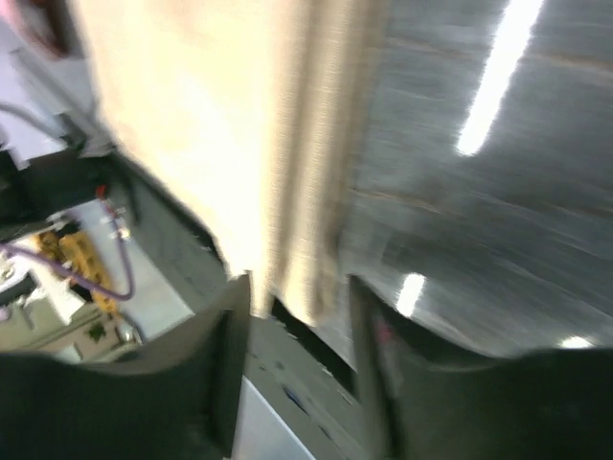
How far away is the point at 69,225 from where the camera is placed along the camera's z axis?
2.445ft

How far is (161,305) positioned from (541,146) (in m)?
0.482

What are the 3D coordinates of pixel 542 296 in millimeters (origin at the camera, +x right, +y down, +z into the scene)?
(69, 19, 108)

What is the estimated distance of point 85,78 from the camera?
1.126 ft

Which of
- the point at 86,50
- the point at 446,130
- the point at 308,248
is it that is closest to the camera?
the point at 446,130

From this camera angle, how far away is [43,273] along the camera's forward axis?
0.822m

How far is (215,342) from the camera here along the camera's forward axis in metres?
0.091

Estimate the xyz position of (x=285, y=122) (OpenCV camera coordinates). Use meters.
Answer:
(-0.008, -0.045, 0.154)

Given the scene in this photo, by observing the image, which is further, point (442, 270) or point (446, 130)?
point (442, 270)

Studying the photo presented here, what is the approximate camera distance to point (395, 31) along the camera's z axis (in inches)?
4.19

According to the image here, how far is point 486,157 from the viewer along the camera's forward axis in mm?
103

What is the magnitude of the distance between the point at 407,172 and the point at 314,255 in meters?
0.063

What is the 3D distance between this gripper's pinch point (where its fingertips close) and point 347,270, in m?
0.031

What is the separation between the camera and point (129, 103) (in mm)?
284

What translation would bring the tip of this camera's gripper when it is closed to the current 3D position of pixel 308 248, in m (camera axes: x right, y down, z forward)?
(0.004, -0.013, 0.022)

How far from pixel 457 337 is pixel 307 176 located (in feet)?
0.279

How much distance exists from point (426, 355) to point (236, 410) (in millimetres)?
70

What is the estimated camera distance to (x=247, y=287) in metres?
0.139

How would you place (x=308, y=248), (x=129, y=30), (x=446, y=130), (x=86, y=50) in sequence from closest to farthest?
(x=446, y=130) < (x=308, y=248) < (x=129, y=30) < (x=86, y=50)

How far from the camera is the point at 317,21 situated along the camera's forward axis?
0.408ft

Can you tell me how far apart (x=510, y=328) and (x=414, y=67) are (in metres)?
0.087

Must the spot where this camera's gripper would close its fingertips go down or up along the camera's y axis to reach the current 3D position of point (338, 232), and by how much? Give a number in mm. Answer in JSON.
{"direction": "up", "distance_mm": 20}

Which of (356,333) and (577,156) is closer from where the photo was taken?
(577,156)

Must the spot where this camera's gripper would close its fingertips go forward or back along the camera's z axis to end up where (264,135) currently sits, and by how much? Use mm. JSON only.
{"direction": "forward", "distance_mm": 20}

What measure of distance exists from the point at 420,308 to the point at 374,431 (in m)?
0.056

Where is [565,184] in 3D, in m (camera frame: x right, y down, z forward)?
(0.064, -0.011, 0.092)

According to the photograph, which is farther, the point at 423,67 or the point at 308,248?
the point at 308,248
